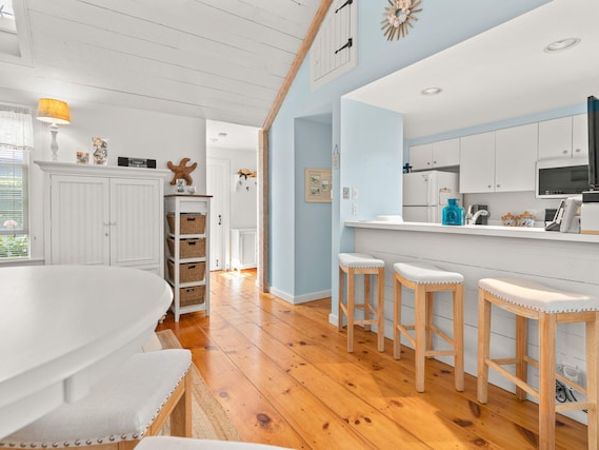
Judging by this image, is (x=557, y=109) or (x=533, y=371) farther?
(x=557, y=109)

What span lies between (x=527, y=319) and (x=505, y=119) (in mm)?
2976

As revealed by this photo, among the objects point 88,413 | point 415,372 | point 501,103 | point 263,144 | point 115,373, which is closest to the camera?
point 88,413

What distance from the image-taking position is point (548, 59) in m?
2.30

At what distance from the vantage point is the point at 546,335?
1373 millimetres

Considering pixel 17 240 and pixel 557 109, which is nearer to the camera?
pixel 17 240

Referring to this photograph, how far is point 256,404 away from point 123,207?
2.12m

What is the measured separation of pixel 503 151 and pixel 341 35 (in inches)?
95.1

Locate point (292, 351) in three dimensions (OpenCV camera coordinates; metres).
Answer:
(-0.06, 0.96, 2.48)

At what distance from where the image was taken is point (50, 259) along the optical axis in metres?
2.62

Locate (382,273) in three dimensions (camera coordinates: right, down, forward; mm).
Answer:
(647, 377, 2535)

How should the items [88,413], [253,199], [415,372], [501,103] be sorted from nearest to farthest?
[88,413]
[415,372]
[501,103]
[253,199]

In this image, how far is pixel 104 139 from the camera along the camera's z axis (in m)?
3.16

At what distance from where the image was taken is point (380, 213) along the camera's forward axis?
321 cm

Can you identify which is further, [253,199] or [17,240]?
[253,199]

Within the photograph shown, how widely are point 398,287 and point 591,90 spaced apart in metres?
2.59

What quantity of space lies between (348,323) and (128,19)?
9.89ft

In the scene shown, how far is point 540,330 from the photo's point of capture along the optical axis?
140cm

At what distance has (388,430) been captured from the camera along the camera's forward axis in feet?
5.19

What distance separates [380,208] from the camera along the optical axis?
10.5 feet

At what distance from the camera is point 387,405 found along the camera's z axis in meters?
1.78

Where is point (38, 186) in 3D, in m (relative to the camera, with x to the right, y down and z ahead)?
(-2.34, -0.35, 2.89)

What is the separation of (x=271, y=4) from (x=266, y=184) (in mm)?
1954
